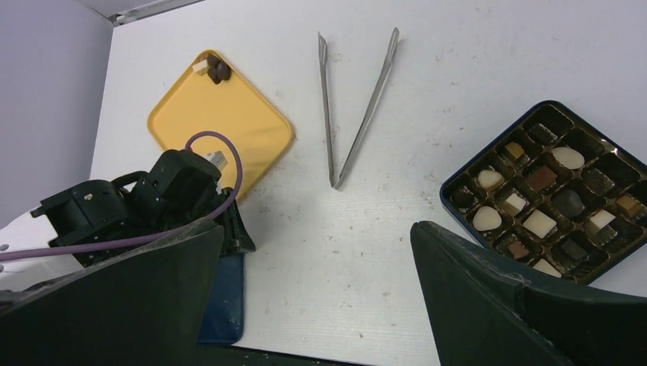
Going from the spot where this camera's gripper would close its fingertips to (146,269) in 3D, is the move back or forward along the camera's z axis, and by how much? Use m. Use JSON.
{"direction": "back", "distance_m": 0.062}

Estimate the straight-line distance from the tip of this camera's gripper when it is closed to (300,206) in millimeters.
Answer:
405

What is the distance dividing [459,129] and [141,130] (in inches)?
25.44

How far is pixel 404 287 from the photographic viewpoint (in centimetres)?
47.0

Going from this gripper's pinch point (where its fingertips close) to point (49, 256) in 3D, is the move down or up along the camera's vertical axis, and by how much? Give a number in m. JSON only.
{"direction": "down", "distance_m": 0.048}

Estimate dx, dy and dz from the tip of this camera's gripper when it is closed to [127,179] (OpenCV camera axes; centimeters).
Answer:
(-23.9, -2.2, 26.2)

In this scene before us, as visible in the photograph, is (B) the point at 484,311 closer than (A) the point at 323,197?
Yes

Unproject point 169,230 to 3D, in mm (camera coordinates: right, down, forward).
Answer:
(-181, 58, 395)

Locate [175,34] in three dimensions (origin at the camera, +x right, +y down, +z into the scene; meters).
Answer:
(-0.332, -0.337, 0.747)

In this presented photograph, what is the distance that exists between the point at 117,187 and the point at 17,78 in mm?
546

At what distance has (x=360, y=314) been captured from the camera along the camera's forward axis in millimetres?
485

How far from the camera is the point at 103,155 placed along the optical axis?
75.3 cm

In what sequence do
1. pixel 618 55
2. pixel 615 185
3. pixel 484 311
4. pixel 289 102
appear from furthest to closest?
pixel 289 102 → pixel 618 55 → pixel 615 185 → pixel 484 311

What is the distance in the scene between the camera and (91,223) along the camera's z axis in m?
0.31

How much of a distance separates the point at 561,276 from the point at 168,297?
17.16 inches

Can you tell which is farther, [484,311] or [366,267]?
[366,267]

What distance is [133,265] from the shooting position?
0.09 m

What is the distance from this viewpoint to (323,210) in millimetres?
538

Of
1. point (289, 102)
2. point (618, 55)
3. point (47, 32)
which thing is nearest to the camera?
point (618, 55)

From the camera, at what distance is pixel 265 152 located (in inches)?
23.42

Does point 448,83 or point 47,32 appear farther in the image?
point 47,32

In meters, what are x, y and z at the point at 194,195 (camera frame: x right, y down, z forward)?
(-0.152, 0.016, 0.396)

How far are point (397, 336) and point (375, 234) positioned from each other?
14.5 cm

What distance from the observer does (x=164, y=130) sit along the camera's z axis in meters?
0.70

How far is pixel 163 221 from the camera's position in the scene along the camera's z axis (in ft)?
1.28

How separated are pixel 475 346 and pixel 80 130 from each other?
3.136ft

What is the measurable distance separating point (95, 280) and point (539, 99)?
1.766 ft
